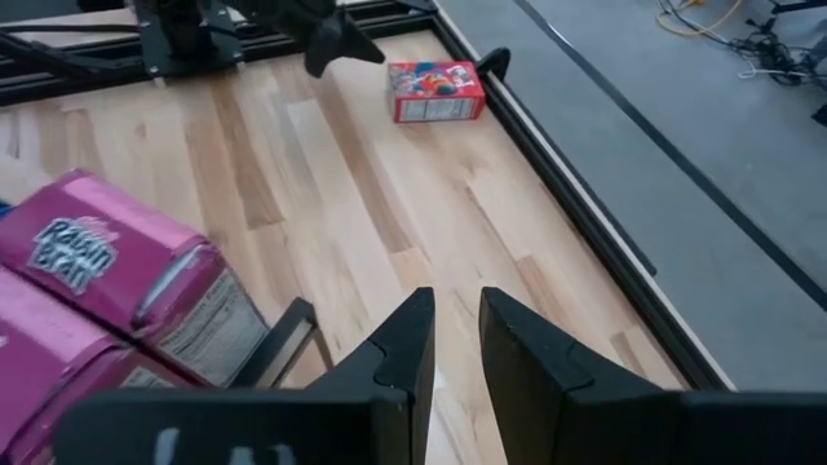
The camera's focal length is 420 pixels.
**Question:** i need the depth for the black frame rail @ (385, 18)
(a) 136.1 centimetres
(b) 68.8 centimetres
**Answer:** b

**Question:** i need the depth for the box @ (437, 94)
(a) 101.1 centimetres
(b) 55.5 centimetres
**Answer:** b

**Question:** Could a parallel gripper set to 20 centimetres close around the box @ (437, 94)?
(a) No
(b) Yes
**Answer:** b

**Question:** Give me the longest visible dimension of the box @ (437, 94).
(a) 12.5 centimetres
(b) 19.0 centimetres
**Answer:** a

